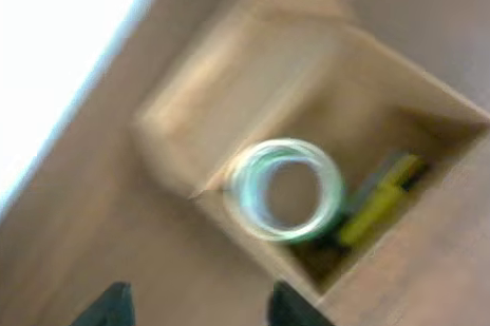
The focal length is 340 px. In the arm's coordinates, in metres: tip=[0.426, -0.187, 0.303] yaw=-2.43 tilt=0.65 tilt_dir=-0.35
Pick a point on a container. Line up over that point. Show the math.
Container: at (417, 98)
Where the gripper would land: (301, 236)
Gap right in the picture ≈ 0.113 m
Gap up in the picture ≈ 0.135 m
Picture right, in the arm's axes = (cos(yaw), sin(yaw)) = (cos(-2.43), sin(-2.43)) = (-0.757, -0.653)
Picture up, in the arm's axes = (-sin(yaw), cos(yaw)) = (0.653, -0.757)
Move = gap right * picture right + gap up * picture up = 0.113 * (-0.757, -0.653) + 0.135 * (0.653, -0.757) = (0.003, -0.176) m
New position = tip + move = (0.426, -0.187) + (0.003, -0.176) = (0.429, -0.363) m
Distance to move = sqrt(0.003^2 + (-0.176)^2) = 0.176 m
Lined up to begin with (within 0.02 m)? 0.176 >= 0.02, so no
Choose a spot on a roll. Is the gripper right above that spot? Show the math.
Roll: at (286, 190)
Where the gripper would land: (301, 236)
Gap right in the picture ≈ -0.017 m
Gap up in the picture ≈ 0.053 m
Picture right, in the arm's axes = (cos(yaw), sin(yaw)) = (cos(-2.43), sin(-2.43)) = (-0.757, -0.653)
Picture up, in the arm's axes = (-sin(yaw), cos(yaw)) = (0.653, -0.757)
Move = gap right * picture right + gap up * picture up = -0.017 * (-0.757, -0.653) + 0.053 * (0.653, -0.757) = (0.047, -0.029) m
New position = tip + move = (0.426, -0.187) + (0.047, -0.029) = (0.473, -0.216) m
Distance to move = sqrt(0.047^2 + (-0.029)^2) = 0.055 m
Lined up (within 0.02 m)? 0.055 >= 0.02, so no
